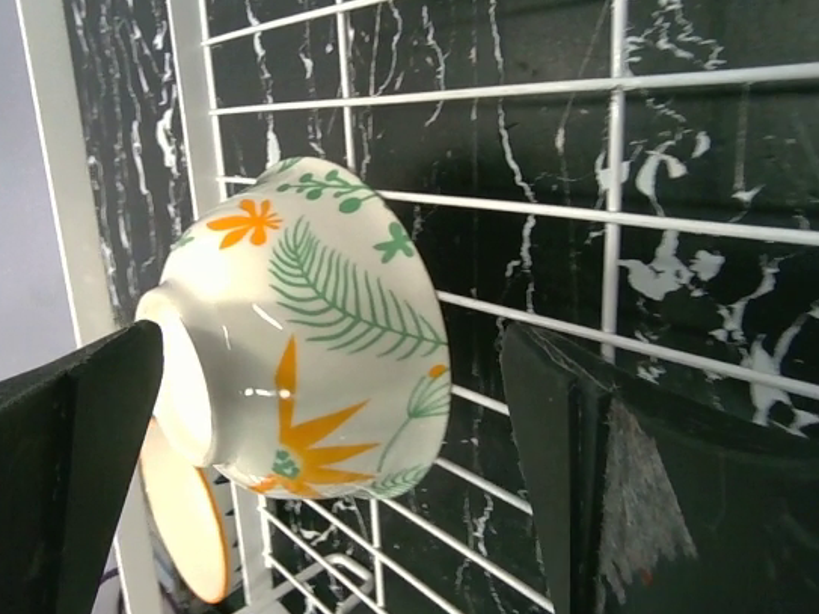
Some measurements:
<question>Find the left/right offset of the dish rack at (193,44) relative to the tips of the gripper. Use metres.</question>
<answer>left by 0.056</answer>
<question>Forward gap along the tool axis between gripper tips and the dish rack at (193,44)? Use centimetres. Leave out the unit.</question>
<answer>13.3</answer>
